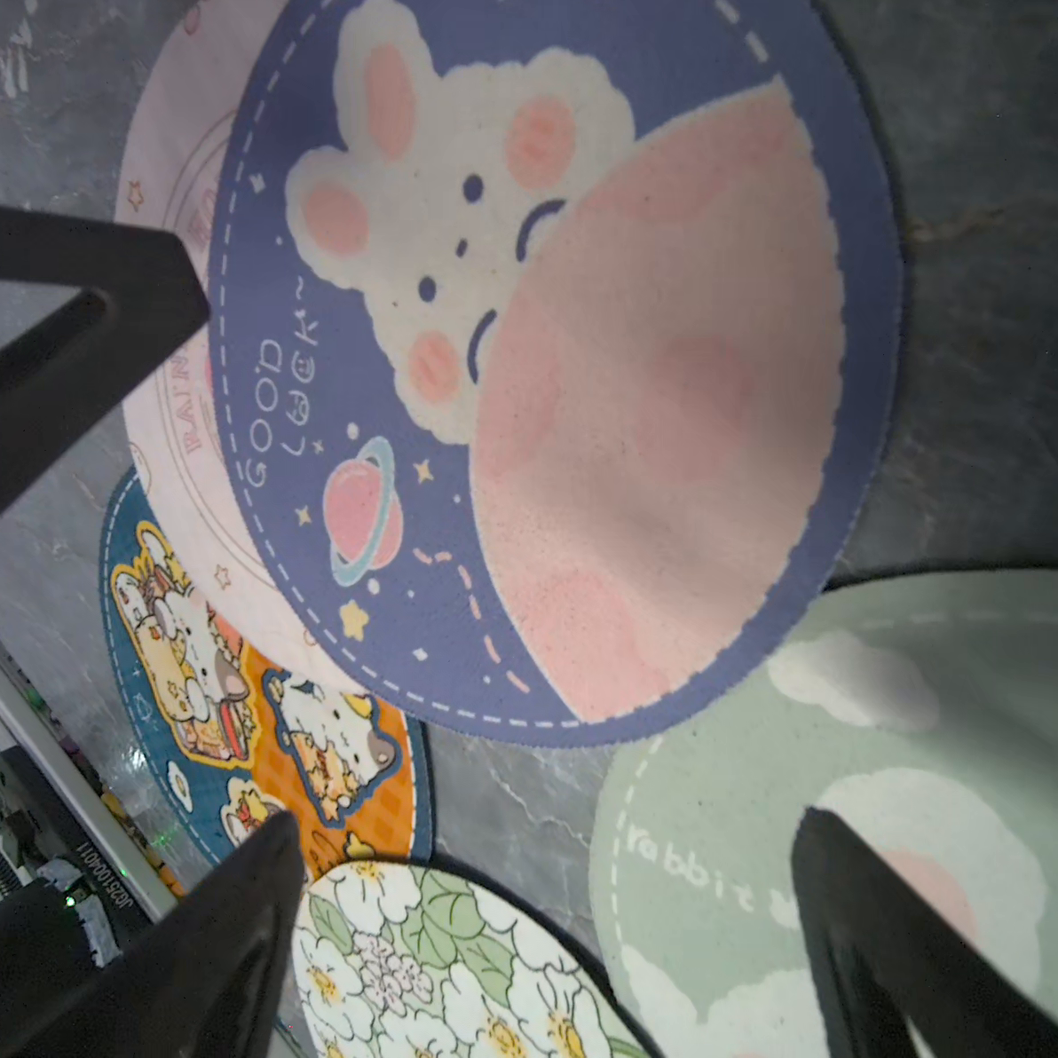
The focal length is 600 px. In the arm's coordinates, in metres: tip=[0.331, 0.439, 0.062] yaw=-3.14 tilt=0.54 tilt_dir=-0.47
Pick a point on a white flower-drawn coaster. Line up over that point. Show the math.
White flower-drawn coaster: at (426, 971)
Spot straight below the gripper: (636, 720)
Error right in the image ≈ -0.067 m
Error up in the image ≈ -0.107 m
Image right, in the arm's axes = (cos(yaw), sin(yaw)) = (cos(-3.14), sin(-3.14)) = (-1.000, -0.002)
Image up, in the arm's axes = (-sin(yaw), cos(yaw)) = (0.002, -1.000)
Move = error right * image right + error up * image up = -0.067 * (-1.000, -0.002) + (-0.107) * (0.002, -1.000) = (0.067, 0.107) m
Target = tip + move = (0.331, 0.439) + (0.067, 0.107) = (0.398, 0.546) m
Distance to move = sqrt(0.067^2 + 0.107^2) = 0.126 m
Lined up before moving (within 0.02 m)? 0.126 >= 0.02, so no
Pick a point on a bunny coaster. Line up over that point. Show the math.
Bunny coaster: at (556, 268)
Spot straight below the gripper: (636, 720)
Error right in the image ≈ -0.019 m
Error up in the image ≈ 0.088 m
Image right, in the arm's axes = (cos(yaw), sin(yaw)) = (cos(-3.14), sin(-3.14)) = (-1.000, -0.002)
Image up, in the arm's axes = (-sin(yaw), cos(yaw)) = (0.002, -1.000)
Move = error right * image right + error up * image up = -0.019 * (-1.000, -0.002) + 0.088 * (0.002, -1.000) = (0.019, -0.088) m
Target = tip + move = (0.331, 0.439) + (0.019, -0.088) = (0.350, 0.351) m
Distance to move = sqrt(0.019^2 + (-0.088)^2) = 0.090 m
Lined up before moving (within 0.02 m)? 0.090 >= 0.02, so no
